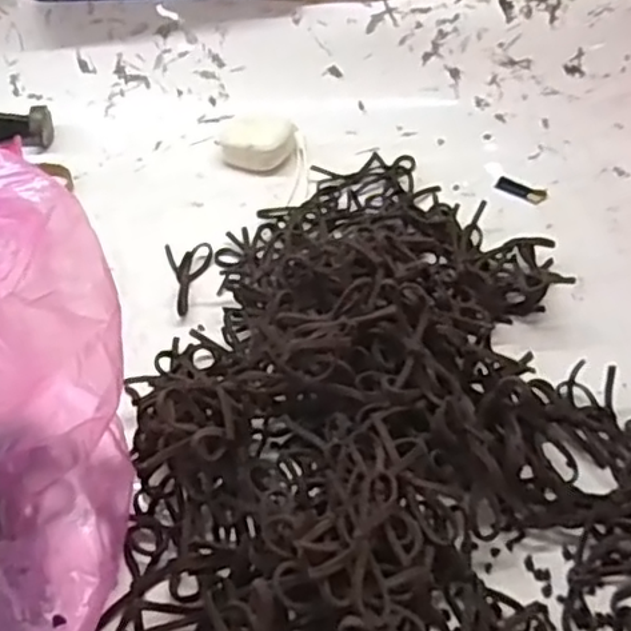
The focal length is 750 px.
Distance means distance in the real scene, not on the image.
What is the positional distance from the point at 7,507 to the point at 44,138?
368 mm

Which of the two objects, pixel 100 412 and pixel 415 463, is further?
pixel 415 463

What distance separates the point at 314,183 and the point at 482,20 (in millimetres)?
238

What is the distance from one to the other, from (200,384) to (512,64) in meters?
0.458

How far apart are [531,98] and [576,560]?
0.442 metres

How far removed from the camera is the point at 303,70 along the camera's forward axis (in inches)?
26.92

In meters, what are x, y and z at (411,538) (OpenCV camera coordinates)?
(0.046, 0.108, 0.384)

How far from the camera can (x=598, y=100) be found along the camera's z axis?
705 millimetres

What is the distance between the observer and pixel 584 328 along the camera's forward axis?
0.533 meters

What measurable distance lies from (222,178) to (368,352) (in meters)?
0.245

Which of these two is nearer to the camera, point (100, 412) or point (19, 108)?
point (100, 412)

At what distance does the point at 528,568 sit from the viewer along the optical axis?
0.416m

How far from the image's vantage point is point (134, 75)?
2.194 ft

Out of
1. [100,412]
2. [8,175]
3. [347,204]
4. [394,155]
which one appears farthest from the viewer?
[394,155]

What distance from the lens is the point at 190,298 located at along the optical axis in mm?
533

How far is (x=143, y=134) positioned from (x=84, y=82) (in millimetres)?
77

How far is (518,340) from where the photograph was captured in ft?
1.715

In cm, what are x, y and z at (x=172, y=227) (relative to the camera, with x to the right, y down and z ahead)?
(-11.2, -7.0, 58.0)

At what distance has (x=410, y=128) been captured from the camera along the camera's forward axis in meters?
0.680

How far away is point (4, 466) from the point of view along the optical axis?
1.220 feet

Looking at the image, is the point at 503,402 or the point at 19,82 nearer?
the point at 503,402

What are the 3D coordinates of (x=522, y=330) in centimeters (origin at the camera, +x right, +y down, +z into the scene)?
(14.1, 0.8, 52.8)

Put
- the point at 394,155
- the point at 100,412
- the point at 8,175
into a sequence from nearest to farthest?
the point at 8,175
the point at 100,412
the point at 394,155
